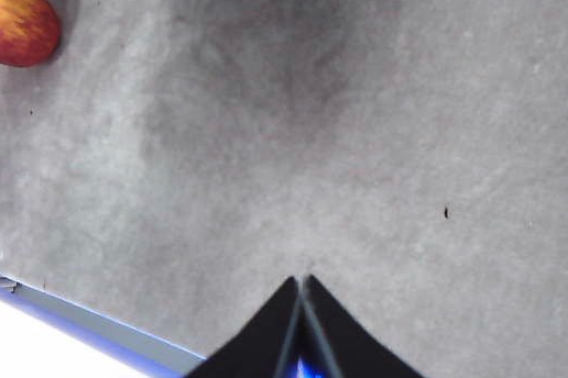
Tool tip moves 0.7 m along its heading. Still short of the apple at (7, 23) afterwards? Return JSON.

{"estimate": false}

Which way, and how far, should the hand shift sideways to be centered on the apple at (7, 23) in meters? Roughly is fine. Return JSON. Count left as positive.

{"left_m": 0.24}

